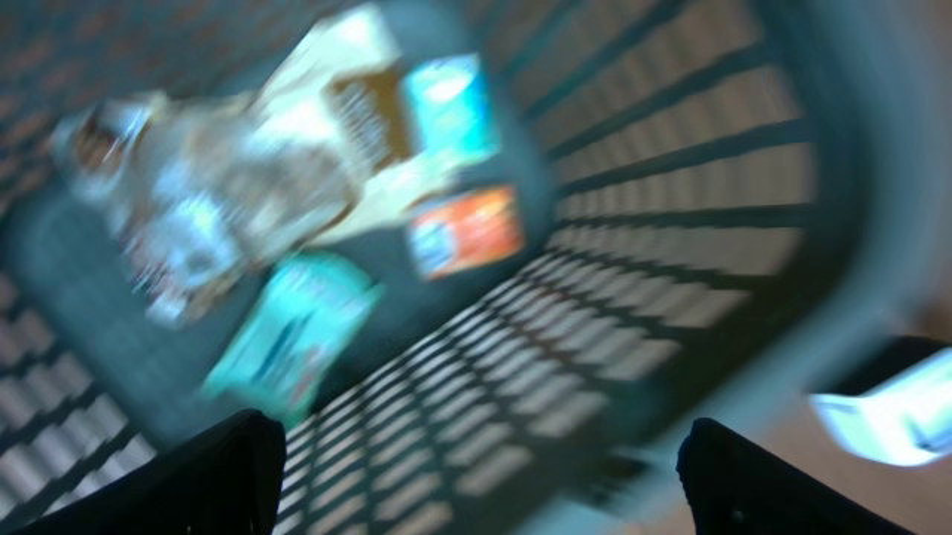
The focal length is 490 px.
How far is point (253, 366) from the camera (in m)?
0.324
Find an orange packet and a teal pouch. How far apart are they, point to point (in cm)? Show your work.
Orange packet: at (464, 231), depth ≈ 36.7 cm
Teal pouch: at (319, 299), depth ≈ 33.7 cm
Offset in the image plane ≈ 11.2 cm
Depth offset = 36.7 - 33.7 = 3.0 cm
Distance = sqrt(offset in the image plane^2 + depth offset^2) = sqrt(11.2^2 + 3.0^2) = 11.6 cm
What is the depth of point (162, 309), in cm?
33.1
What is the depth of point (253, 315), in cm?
32.8
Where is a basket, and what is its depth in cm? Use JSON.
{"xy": [527, 370], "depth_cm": 24.1}
